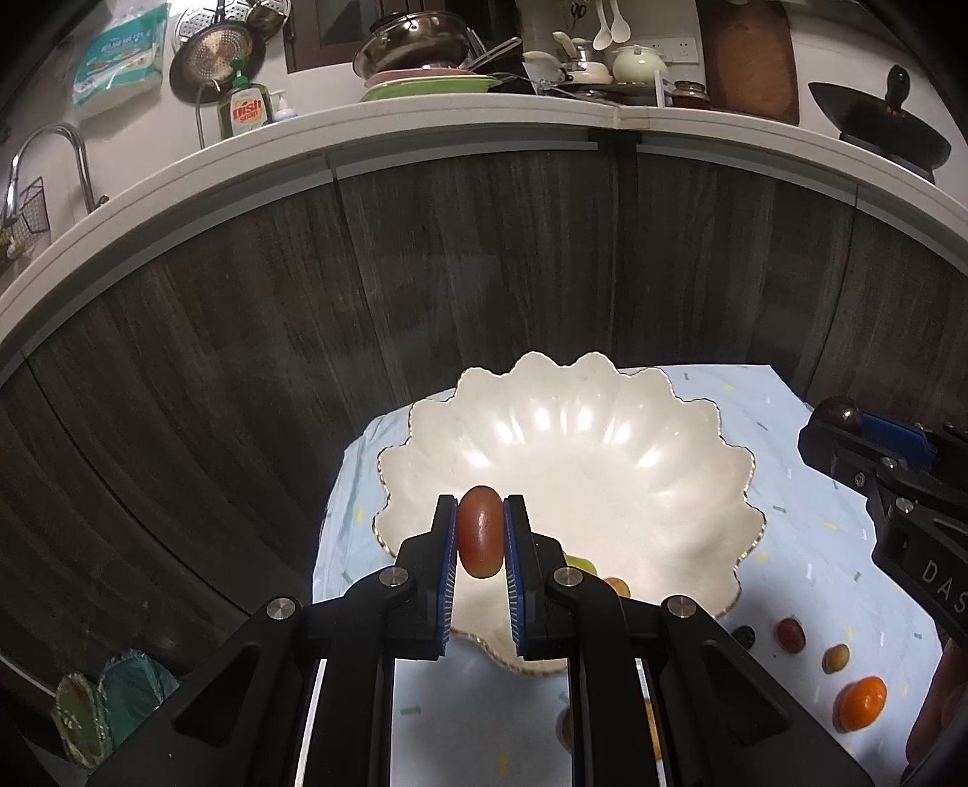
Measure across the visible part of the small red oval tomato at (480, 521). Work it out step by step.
Actual size ≈ 3.0 cm
Edge pixels: (480, 485), (480, 578)
Apparent size = 578 - 485 = 93 px
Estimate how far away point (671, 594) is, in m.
0.211
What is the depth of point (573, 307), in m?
0.583
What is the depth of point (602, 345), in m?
0.684
